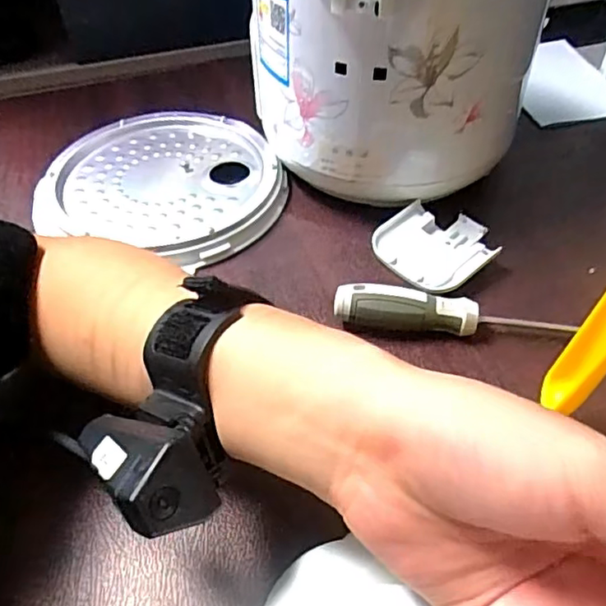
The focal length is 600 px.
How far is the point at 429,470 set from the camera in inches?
6.37

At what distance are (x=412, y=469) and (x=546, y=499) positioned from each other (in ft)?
0.115

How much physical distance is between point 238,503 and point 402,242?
22.3 cm

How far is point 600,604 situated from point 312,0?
0.333 m

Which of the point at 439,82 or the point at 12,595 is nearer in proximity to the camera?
the point at 12,595

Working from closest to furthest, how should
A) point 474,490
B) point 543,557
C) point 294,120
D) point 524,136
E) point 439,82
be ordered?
point 474,490, point 543,557, point 439,82, point 294,120, point 524,136

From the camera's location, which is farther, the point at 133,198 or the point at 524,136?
the point at 524,136

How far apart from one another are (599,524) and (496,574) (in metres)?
0.043

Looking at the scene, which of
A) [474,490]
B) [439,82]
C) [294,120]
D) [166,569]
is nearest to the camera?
[474,490]

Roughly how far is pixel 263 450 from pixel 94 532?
14.0cm

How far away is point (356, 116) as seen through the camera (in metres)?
0.400

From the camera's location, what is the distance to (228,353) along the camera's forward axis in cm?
21.9

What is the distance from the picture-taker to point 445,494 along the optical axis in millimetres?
161

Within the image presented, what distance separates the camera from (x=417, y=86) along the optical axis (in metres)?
0.379

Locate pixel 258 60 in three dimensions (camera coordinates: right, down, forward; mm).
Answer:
(-33, -181, 449)

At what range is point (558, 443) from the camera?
0.149m

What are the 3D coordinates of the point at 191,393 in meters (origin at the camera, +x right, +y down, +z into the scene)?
(-0.043, 0.035, 0.228)

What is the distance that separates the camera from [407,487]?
167 mm

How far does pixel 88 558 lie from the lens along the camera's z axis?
0.287m

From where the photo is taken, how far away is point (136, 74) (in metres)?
0.655

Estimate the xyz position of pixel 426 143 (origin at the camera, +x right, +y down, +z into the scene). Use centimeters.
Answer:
(8.4, -10.9, 41.0)

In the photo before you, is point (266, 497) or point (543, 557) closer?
point (543, 557)

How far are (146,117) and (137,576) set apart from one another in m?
0.401
